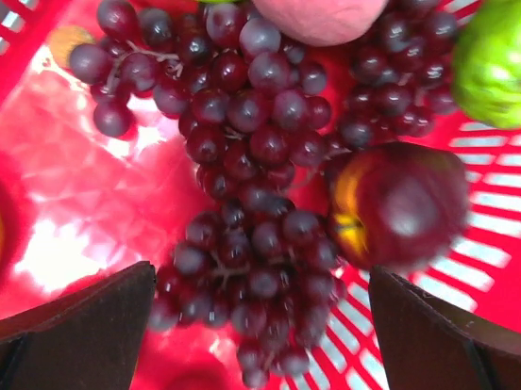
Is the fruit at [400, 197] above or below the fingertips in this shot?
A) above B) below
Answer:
A
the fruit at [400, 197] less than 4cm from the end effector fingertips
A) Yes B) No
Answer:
B
